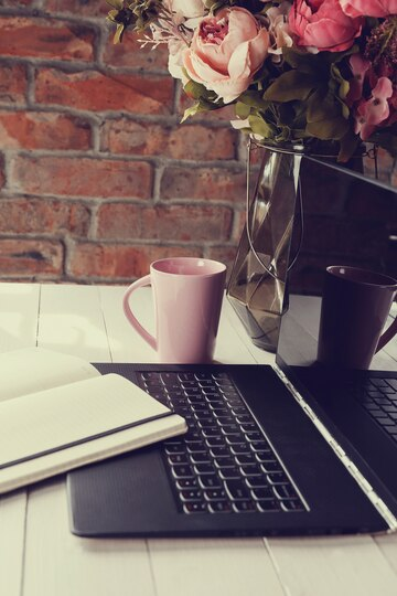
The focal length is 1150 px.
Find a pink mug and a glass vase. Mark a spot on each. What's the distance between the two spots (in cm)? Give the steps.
Pink mug: pixel (182, 308), depth ~ 121.4 cm
Glass vase: pixel (265, 243), depth ~ 128.7 cm
Gap across the image ~ 11.6 cm
Depth gap = 128.7 - 121.4 = 7.3 cm
Distance = sqrt(gap across the image**2 + depth gap**2) = sqrt(11.6**2 + 7.3**2) = 13.7 cm
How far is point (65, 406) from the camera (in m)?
1.060
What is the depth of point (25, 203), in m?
1.648
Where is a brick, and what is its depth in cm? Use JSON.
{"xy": [82, 177], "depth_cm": 164.5}
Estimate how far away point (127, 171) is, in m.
1.654
